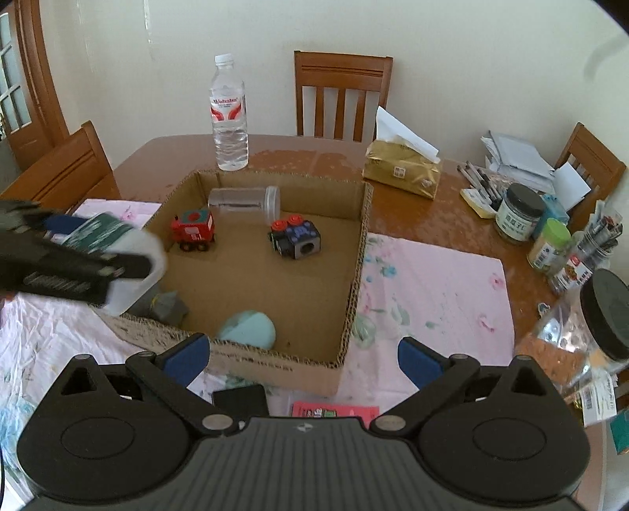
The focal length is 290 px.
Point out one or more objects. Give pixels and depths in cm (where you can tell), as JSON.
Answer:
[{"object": "clear jar", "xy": [246, 203]}, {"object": "water bottle", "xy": [230, 114]}, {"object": "red toy train", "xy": [195, 230], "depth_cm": 32.9}, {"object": "gold tissue pack", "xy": [400, 171], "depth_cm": 44.5}, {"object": "swab box", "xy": [147, 243], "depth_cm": 18.4}, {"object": "pink card", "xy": [333, 411]}]

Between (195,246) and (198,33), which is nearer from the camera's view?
(195,246)

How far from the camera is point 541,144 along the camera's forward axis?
93.3 cm

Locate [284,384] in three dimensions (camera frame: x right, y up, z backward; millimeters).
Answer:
(-17, -98, -237)

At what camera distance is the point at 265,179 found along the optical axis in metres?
0.374

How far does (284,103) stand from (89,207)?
0.967 metres

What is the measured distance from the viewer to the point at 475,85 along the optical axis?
0.867 m

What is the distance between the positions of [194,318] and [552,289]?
487 mm

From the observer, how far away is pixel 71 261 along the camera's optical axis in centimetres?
11.2

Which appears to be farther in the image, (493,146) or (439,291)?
(493,146)

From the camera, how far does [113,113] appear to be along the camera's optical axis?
4.139ft

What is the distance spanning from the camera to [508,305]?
1.012 ft

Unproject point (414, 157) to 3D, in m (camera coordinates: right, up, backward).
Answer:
(0.181, 0.183, -0.432)

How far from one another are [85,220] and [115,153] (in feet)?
5.845

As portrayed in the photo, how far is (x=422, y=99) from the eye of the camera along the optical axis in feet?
3.248

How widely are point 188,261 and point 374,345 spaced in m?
0.239

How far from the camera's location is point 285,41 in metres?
0.920

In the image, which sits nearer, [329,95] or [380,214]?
[380,214]
